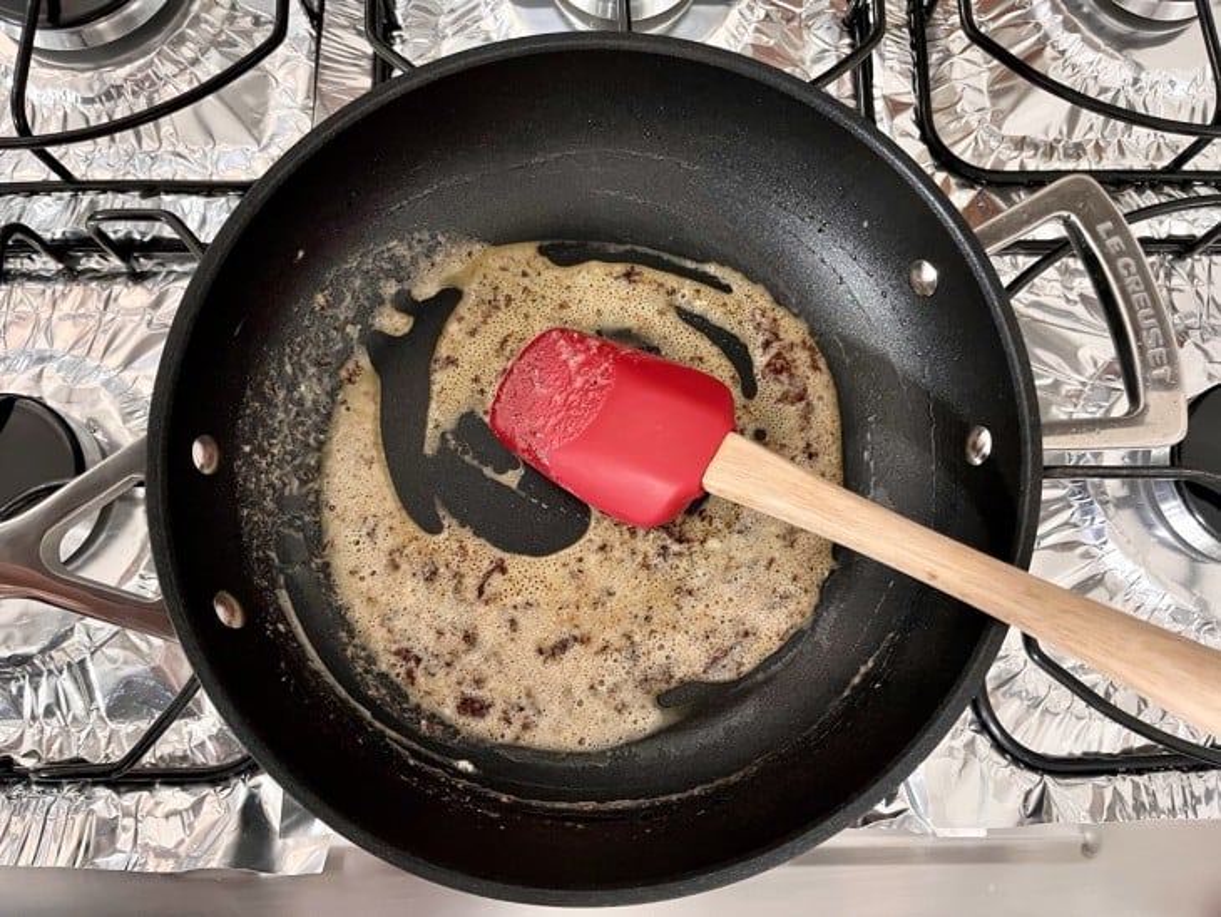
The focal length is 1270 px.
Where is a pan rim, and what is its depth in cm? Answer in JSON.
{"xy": [549, 47], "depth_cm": 42.1}
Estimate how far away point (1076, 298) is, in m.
0.49
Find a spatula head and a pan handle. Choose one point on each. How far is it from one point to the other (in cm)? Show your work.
Spatula head: at (613, 424), depth ~ 44.0 cm
Pan handle: at (1126, 327), depth ~ 41.0 cm
Offset across the image ~ 16.9 cm
Depth offset = 44.0 - 41.0 = 3.0 cm
Distance = sqrt(offset across the image**2 + depth offset**2) = sqrt(16.9**2 + 3.0**2) = 17.2 cm
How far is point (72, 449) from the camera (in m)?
0.44
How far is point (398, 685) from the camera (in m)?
0.46
